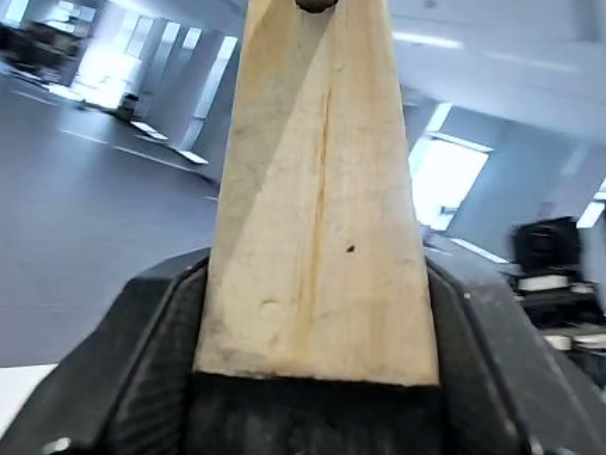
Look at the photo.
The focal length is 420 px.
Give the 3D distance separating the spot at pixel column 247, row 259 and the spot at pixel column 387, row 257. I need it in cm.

Roughly 2.6 centimetres.

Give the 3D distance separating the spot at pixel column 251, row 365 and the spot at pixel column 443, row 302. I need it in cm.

Roughly 3.3 centimetres.

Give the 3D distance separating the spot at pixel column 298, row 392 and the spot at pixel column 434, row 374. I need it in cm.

Roughly 2.2 centimetres.

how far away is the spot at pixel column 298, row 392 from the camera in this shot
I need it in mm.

I'd say 67 millimetres.

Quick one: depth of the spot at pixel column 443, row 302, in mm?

I'd estimate 69 millimetres.

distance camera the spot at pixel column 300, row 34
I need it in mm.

I'd say 105 millimetres.

